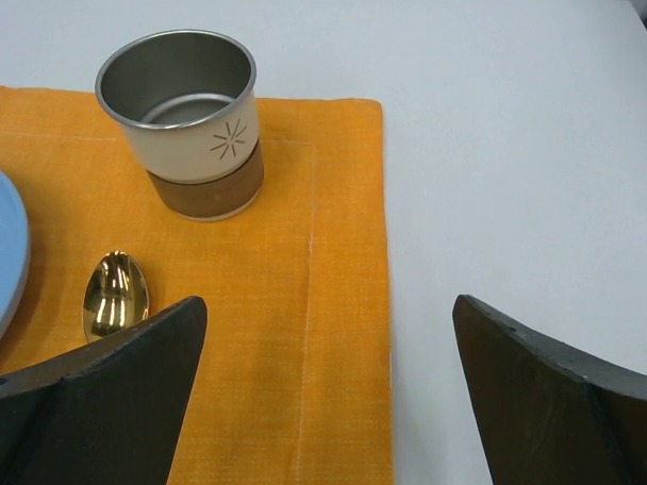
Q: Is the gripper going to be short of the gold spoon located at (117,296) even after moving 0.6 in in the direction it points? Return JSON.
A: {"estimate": true}
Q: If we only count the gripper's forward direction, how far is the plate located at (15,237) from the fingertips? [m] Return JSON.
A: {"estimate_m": 0.073}
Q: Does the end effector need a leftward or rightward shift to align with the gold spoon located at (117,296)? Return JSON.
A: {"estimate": "left"}
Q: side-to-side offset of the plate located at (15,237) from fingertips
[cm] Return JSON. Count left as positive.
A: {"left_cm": 17.6}
